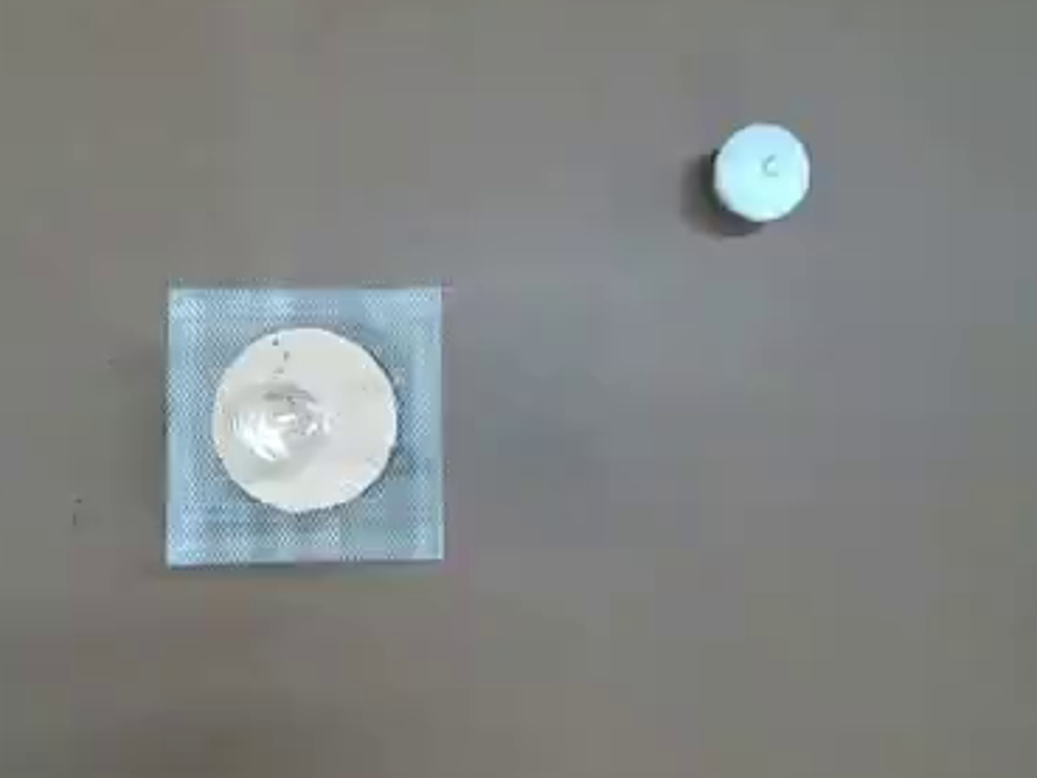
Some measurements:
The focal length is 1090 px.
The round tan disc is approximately 8.1 centimetres in width.
